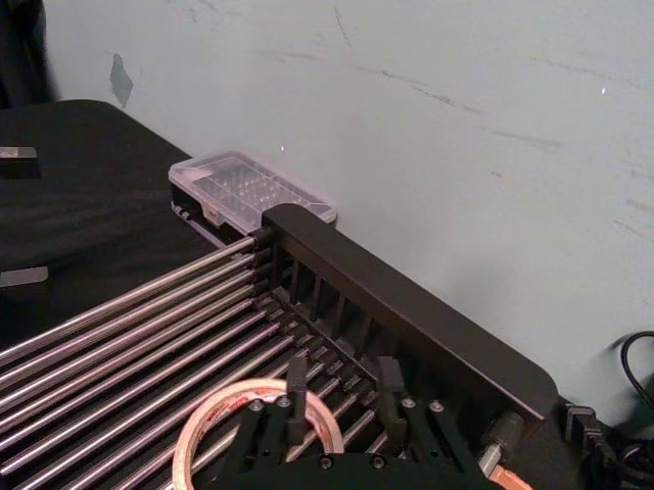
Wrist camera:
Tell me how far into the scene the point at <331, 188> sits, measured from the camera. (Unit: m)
0.392 metres.
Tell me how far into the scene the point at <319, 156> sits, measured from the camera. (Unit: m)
0.387 metres.
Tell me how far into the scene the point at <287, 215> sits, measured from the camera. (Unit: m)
0.300 metres.
